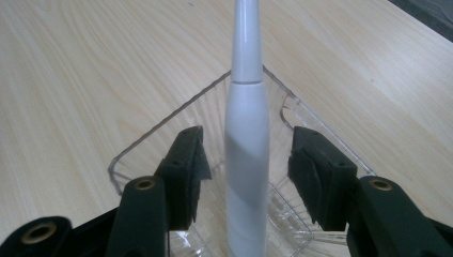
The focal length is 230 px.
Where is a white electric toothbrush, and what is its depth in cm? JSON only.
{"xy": [246, 145], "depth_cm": 11.0}
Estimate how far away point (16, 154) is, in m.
0.223
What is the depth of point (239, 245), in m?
0.121
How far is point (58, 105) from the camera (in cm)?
24.4
